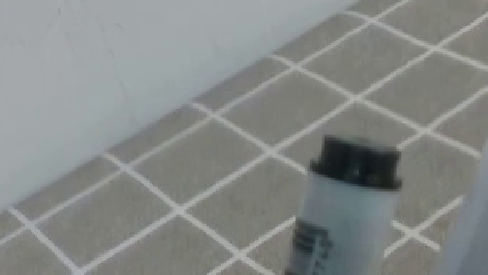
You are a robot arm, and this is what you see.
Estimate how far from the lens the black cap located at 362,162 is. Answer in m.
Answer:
approximately 0.143 m
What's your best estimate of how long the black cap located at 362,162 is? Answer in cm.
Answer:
approximately 1.2 cm
